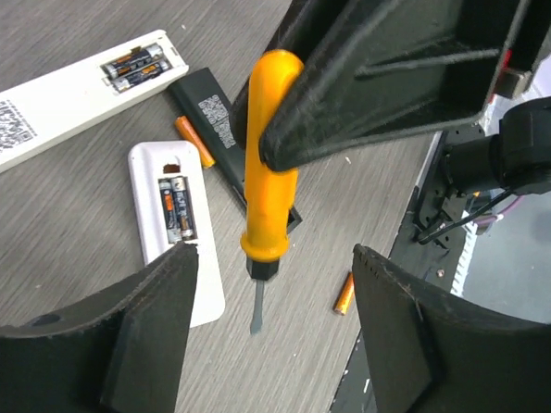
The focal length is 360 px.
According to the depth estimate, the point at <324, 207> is 35 cm from the camera.
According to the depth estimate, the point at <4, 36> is 23 cm from the camera.
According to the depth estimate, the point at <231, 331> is 28 cm from the camera.
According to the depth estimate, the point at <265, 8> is 34 cm from the camera.
